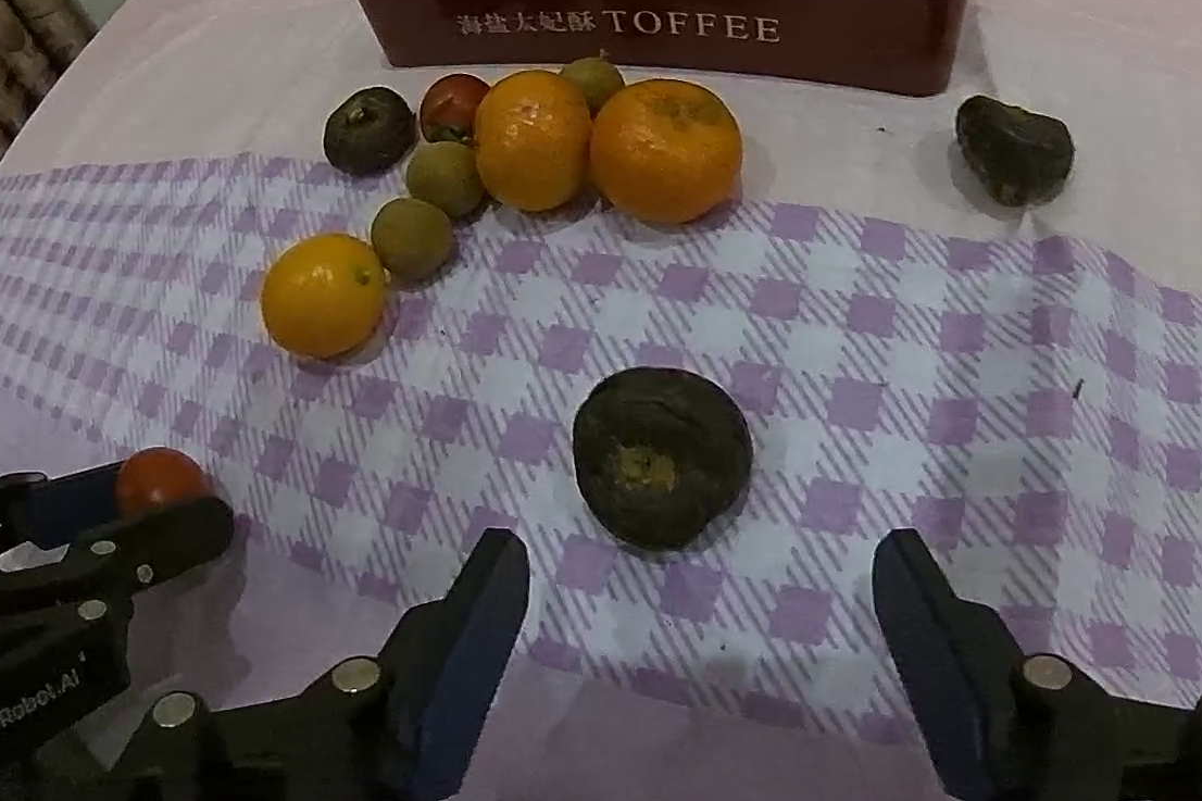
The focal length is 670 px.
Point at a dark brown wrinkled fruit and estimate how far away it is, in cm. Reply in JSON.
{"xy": [659, 441], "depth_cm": 13.1}
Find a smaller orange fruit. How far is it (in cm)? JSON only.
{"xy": [321, 299], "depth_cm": 15.6}
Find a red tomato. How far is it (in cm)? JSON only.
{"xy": [158, 475], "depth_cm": 13.0}
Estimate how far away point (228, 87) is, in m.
0.255
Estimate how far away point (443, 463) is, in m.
0.156
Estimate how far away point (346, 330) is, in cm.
16.3
